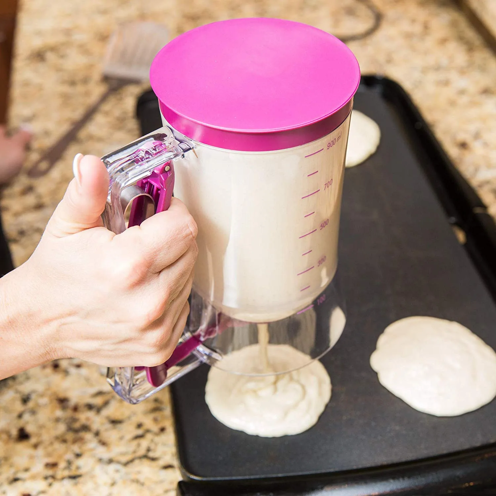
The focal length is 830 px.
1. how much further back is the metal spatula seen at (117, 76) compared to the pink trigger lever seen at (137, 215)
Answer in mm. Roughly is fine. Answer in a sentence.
The distance from the camera to the metal spatula seen at (117, 76) minus the distance to the pink trigger lever seen at (137, 215) comes out to 496 mm.
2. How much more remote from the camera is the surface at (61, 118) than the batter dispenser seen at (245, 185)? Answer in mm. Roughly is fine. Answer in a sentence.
The difference in camera distance, the surface at (61, 118) minus the batter dispenser seen at (245, 185), is 480 mm.
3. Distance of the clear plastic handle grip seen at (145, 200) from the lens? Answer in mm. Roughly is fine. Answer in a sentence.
The depth of the clear plastic handle grip seen at (145, 200) is 501 mm.
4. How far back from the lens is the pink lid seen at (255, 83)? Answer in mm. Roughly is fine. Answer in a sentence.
The estimated depth of the pink lid seen at (255, 83) from the camera is 479 mm.
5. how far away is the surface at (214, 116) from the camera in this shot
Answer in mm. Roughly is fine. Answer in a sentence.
In this image, the depth of the surface at (214, 116) is roughly 464 mm.
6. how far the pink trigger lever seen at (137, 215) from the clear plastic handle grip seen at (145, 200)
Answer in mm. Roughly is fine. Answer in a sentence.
Going straight from the pink trigger lever seen at (137, 215) to the clear plastic handle grip seen at (145, 200) covers 11 mm.
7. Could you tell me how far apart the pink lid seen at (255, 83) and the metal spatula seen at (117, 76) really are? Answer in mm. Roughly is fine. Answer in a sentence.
As the crow flies, the pink lid seen at (255, 83) to the metal spatula seen at (117, 76) is 559 mm.
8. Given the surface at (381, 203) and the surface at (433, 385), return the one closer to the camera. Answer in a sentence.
Looking at the surface at (381, 203) and the surface at (433, 385), the camera sits closer to the surface at (433, 385).
